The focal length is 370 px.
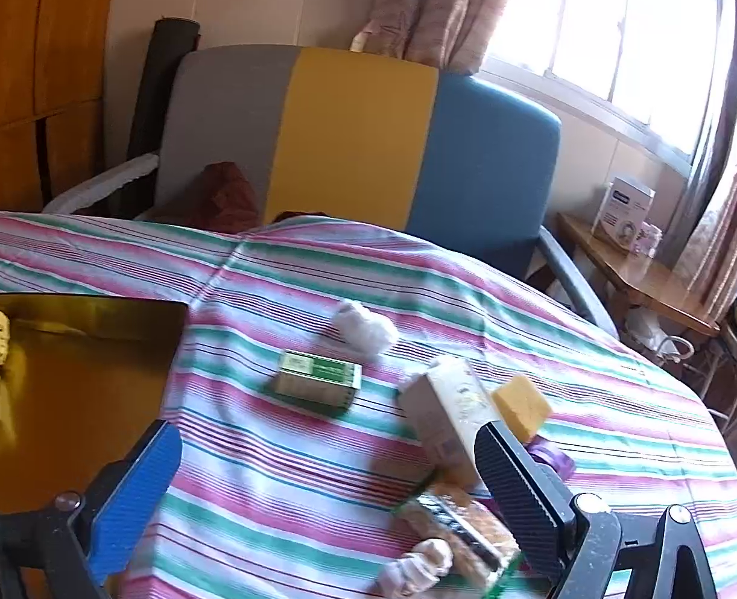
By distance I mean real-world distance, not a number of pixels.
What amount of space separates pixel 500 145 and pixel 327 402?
0.843 metres

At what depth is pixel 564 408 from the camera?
391 millimetres

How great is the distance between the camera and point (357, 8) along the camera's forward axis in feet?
3.031

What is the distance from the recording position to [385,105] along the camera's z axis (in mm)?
861

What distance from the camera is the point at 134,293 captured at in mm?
380

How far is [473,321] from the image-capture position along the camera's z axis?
0.464 metres

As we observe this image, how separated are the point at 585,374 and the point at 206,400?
1.578 ft

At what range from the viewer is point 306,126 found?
2.899 feet

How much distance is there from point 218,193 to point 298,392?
72.3cm

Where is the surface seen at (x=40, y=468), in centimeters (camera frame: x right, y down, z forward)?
(-25.3, 13.2, 18.1)

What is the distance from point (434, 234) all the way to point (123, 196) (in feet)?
3.145

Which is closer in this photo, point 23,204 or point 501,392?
point 501,392

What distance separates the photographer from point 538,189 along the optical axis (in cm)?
91.0

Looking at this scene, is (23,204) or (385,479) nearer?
(385,479)

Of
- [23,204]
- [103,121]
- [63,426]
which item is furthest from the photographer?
[103,121]

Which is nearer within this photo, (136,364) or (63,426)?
(63,426)

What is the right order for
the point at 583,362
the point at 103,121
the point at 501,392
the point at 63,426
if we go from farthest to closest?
the point at 103,121
the point at 583,362
the point at 501,392
the point at 63,426

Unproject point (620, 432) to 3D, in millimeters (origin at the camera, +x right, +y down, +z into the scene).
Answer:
(331, 163, 375)

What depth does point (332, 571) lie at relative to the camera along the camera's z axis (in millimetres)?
199

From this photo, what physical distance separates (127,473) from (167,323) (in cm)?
27.2

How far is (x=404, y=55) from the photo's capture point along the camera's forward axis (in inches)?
37.35

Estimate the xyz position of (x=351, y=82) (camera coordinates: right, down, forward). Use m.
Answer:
(-0.029, -0.566, 0.848)

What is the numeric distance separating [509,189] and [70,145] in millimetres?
1482
